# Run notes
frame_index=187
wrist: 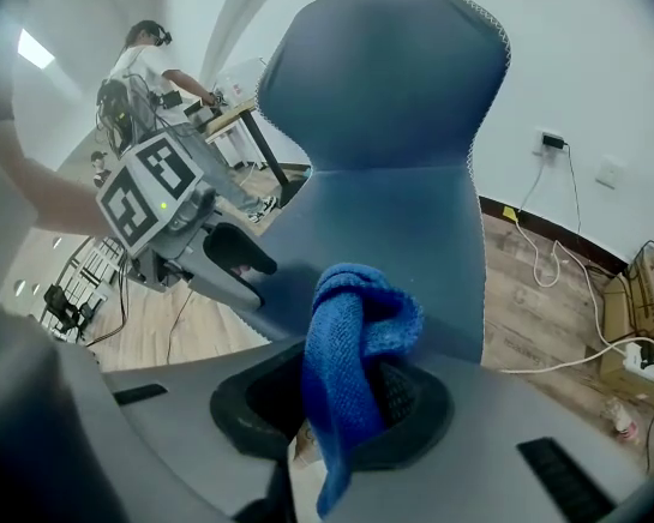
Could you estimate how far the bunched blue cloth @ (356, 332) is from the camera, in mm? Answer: ~77 mm
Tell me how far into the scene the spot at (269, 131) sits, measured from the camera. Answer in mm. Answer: ~1519 mm
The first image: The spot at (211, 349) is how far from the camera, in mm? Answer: ~745 mm
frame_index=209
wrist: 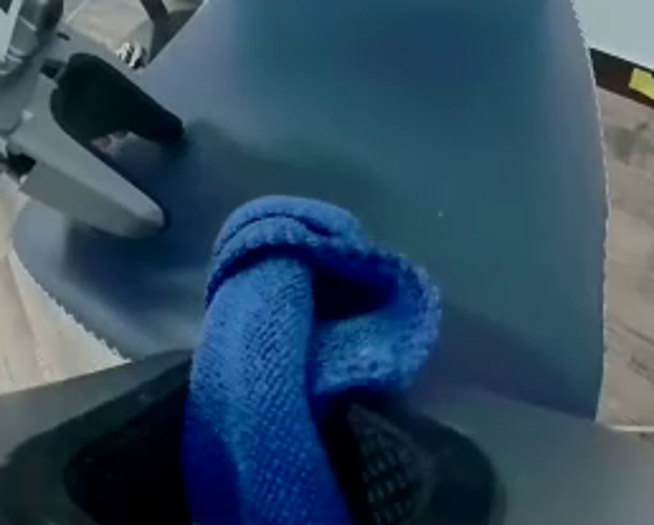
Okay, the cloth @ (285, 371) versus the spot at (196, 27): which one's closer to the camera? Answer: the cloth @ (285, 371)
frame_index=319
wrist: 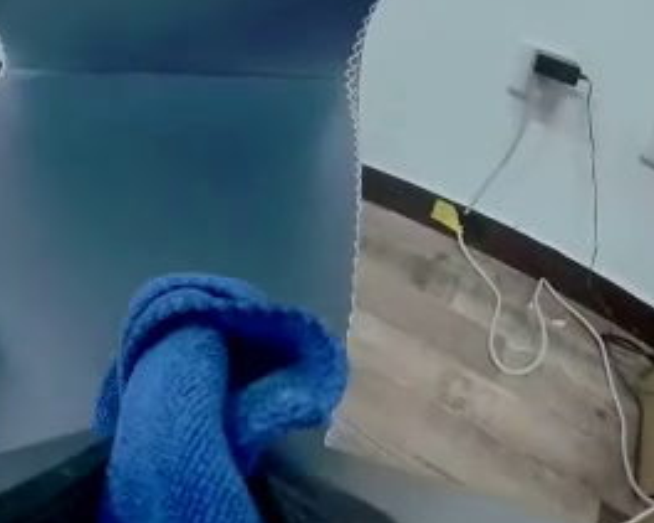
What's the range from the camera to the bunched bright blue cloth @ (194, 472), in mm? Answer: ~63 mm
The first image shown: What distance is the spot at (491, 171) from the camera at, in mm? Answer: ~508 mm
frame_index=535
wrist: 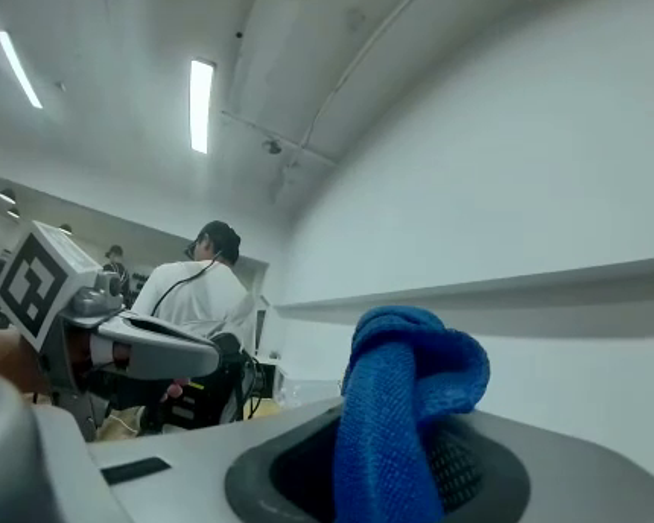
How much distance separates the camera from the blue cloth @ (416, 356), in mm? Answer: ~89 mm
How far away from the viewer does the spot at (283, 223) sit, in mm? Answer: ~3734 mm
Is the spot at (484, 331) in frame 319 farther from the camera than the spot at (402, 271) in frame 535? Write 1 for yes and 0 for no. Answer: 0
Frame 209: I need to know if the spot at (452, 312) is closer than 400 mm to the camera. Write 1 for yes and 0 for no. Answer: 1
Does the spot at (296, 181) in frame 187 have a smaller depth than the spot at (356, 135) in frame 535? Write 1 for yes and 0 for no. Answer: 1
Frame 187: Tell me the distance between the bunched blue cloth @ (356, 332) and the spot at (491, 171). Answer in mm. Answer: ~858 mm
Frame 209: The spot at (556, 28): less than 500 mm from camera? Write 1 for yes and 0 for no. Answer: 1
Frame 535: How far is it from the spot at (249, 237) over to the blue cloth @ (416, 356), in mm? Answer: ~3633 mm
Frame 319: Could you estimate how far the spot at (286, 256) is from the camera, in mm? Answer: ~177 mm
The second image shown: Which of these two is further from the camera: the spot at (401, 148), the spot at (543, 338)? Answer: the spot at (401, 148)
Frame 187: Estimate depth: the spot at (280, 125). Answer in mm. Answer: ~337 mm
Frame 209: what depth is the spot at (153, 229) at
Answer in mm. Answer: ~184 mm
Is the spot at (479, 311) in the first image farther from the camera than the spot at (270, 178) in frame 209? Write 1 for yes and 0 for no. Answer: 0
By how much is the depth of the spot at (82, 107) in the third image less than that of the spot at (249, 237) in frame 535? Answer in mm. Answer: 3261 mm
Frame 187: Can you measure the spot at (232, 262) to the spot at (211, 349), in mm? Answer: ~769 mm
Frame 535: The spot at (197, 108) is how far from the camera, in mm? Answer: ~1775 mm
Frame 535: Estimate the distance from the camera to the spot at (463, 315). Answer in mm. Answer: ~716 mm
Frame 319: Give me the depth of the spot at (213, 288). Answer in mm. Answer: ~105 mm
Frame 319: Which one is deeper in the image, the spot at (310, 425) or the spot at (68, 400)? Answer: the spot at (68, 400)
